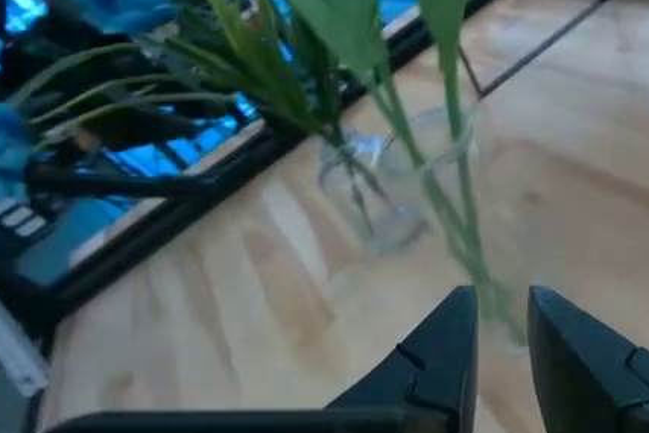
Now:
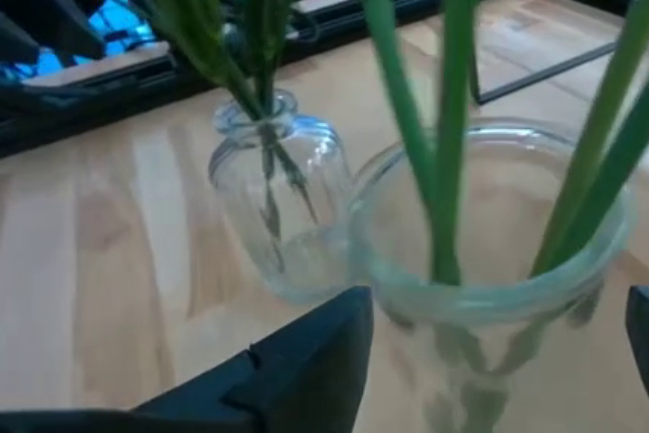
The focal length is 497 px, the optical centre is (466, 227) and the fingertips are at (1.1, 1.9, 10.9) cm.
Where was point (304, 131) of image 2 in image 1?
[365, 147]
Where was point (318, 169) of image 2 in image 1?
[379, 166]
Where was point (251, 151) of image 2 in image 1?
[339, 166]
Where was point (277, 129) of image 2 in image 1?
[349, 150]
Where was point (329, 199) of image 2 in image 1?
[390, 184]
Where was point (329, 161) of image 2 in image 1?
[383, 159]
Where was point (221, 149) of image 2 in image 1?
[323, 168]
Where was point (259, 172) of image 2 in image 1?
[345, 176]
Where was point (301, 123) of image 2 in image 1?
[362, 143]
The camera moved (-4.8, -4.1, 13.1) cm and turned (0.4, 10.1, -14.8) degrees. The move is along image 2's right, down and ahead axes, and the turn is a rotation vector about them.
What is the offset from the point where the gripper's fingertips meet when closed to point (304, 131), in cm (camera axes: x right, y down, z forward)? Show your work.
Match in image 1: (365, 147)
Lens distortion: small, but there's too little parallax to triangulate reliably
Depth ≈ 22.2 cm
Right of the camera = (x − centre x) × depth ÷ focal length = (304 − 466) × 22.2 ÷ 497 = -7.2 cm
Down from the camera = (y − centre y) × depth ÷ focal length = (131 − 227) × 22.2 ÷ 497 = -4.3 cm
From the fingertips = (right, down, depth) − fingertips = (-7.2, -4.3, 22.2) − (1.1, 1.9, 10.9) = (-8.3, -6.2, 11.3) cm
Between the fingers? no
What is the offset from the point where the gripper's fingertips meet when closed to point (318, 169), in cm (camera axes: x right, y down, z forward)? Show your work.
Match in image 1: (379, 166)
Lens distortion: small
Without the rotation = (379, 166) rotated by (-0.4, -10.1, 14.8) degrees = (305, 134)
Shift in y = 134 − 169 = -35 px
Pixels from centre = 134 − 227 = -93 px
Depth = (focal length × move down − pixels from centre × move ahead) ÷ shift = (497 × (-4.1) − (-93) × 13.1) ÷ (-35) = (-2037.7 − (-1218.3)) ÷ (-35) = -819.4 ÷ (-35) = 23.4 cm
Right of the camera = (x − centre x) × depth ÷ focal length = (318 − 466) × 23.4 ÷ 497 = -7.0 cm
Down from the camera = (y − centre y) × depth ÷ focal length = (169 − 227) × 23.4 ÷ 497 = -2.7 cm
From the fingertips = (right, down, depth) − fingertips = (-7.0, -2.7, 23.4) − (1.1, 1.9, 10.9) = (-8.1, -4.6, 12.5) cm
Between the fingers? no
